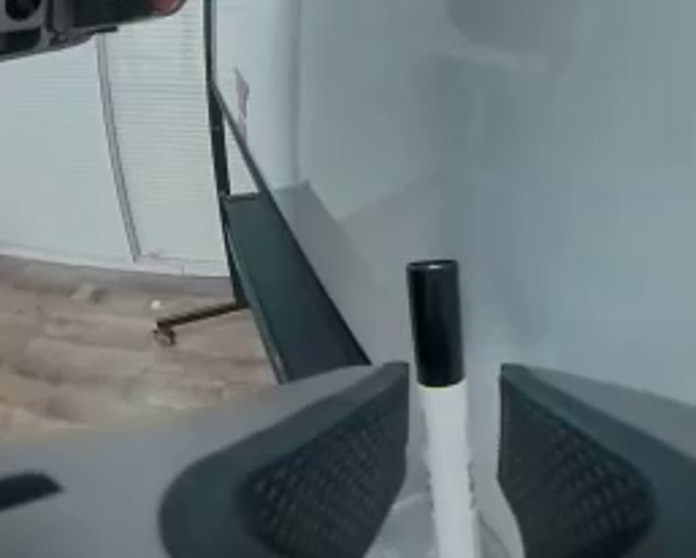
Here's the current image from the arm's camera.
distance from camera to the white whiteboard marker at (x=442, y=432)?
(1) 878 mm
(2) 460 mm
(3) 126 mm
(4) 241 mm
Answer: (3)
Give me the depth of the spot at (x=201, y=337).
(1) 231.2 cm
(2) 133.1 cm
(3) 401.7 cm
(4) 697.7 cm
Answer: (2)
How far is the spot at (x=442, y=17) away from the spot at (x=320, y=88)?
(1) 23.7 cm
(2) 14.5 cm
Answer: (2)
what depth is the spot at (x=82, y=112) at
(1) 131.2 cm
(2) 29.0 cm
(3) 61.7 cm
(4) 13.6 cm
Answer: (1)
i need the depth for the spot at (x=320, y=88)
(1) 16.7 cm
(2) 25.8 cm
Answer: (2)
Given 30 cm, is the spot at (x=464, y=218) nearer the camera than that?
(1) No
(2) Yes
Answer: (2)
